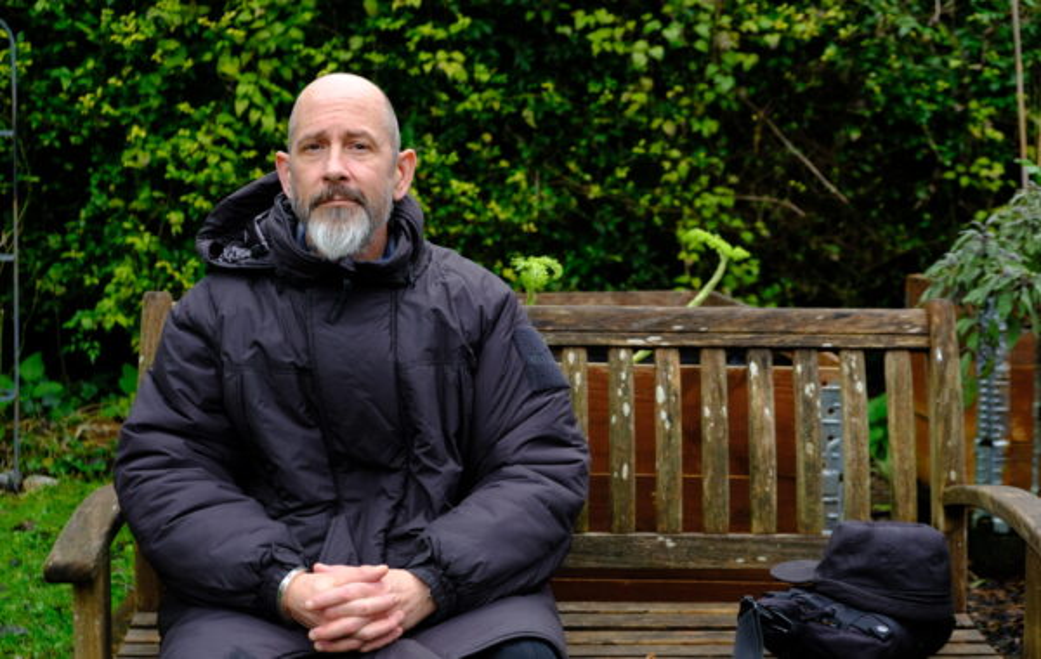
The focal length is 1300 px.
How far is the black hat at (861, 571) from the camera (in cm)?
275.0
